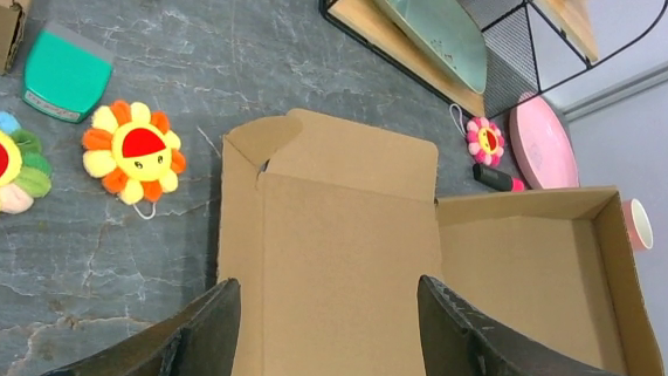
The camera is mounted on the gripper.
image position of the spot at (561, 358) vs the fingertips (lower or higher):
lower
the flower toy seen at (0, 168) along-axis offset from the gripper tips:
9.9 centimetres
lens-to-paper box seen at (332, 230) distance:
40.0 centimetres
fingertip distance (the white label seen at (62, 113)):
22.4 centimetres
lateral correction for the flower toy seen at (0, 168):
left
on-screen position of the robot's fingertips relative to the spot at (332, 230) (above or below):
below
